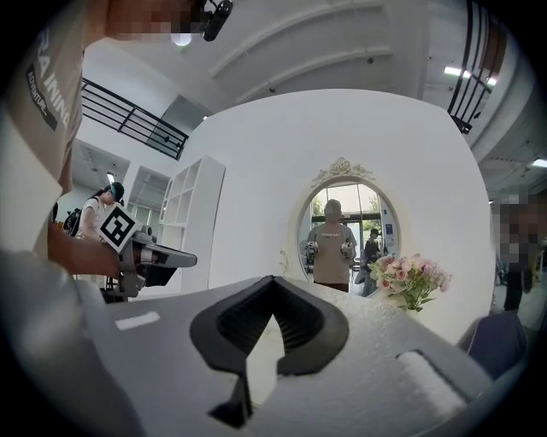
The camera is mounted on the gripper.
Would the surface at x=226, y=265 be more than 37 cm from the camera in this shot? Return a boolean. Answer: True
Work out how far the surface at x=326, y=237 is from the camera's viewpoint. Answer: Roughly 57.1 cm.
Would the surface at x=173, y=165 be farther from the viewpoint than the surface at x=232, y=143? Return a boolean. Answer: True
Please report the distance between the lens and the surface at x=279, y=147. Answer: Estimated at 84.6 cm.
